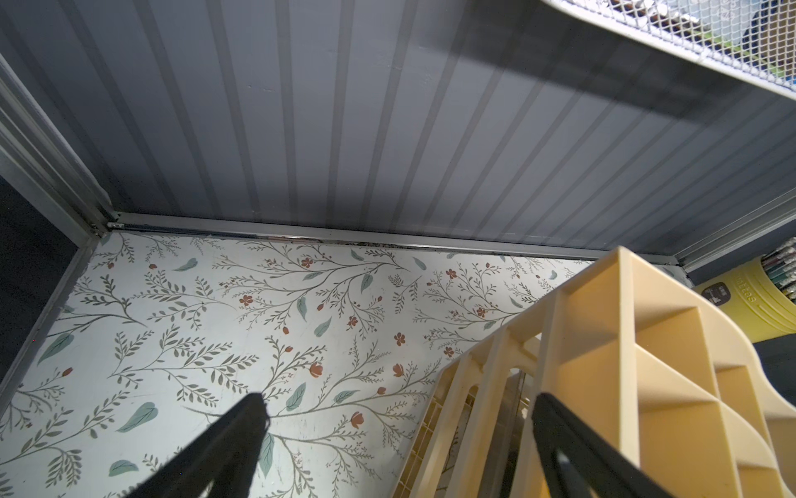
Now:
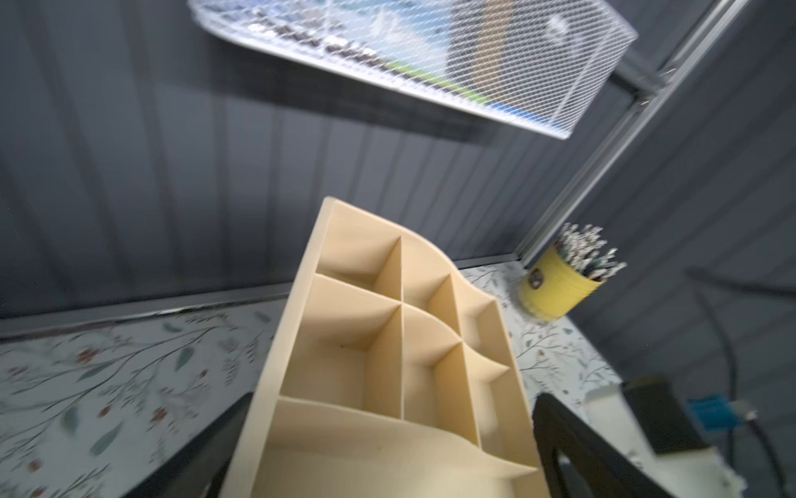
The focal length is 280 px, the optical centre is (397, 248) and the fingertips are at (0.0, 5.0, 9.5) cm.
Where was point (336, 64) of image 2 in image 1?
[648, 34]
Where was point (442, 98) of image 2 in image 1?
[742, 72]
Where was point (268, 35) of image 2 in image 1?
[600, 7]
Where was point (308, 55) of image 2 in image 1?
[627, 26]
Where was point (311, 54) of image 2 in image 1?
[629, 25]
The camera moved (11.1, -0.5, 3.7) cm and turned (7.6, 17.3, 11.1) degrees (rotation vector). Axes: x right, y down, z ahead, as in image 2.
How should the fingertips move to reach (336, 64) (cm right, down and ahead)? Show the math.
Same point in image 1: (648, 34)
Lens distortion: small
Without the rotation = (648, 34) rotated by (-7.6, -17.3, -11.1) degrees = (483, 89)
Shift in x = 483 - 336 = 147 px
Pixels from centre = 483 - 397 = 86 px
Depth = (focal length × move right - pixels from centre × move ahead) / shift = (280 × 11.1 - 86 × 3.7) / 147 = (3108 - 318.2) / 147 = 2789.8 / 147 = 19.0 cm
Right of the camera ≈ -4.2 cm
Down from the camera ≈ -11.7 cm
From the fingertips = (right, down, depth) - fingertips = (-4.2, -11.7, 19.0) - (0.0, 5.0, 9.5) = (-4.2, -16.7, 9.5) cm
Between the fingers? no
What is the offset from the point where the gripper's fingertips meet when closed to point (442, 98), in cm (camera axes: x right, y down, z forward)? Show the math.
Same point in image 1: (742, 72)
Lens distortion: small
Without the rotation = (742, 72) rotated by (-7.6, -17.3, -11.1) degrees = (546, 115)
Shift in x = 546 - 442 = 104 px
Pixels from centre = 546 - 397 = 149 px
Depth = (focal length × move right - pixels from centre × move ahead) / shift = (280 × 11.1 - 149 × 3.7) / 104 = (3108 - 551.3) / 104 = 2556.7 / 104 = 24.6 cm
Right of the camera ≈ 3.9 cm
Down from the camera ≈ -12.4 cm
From the fingertips = (right, down, depth) - fingertips = (3.9, -12.4, 24.6) - (0.0, 5.0, 9.5) = (3.9, -17.4, 15.1) cm
Between the fingers? no
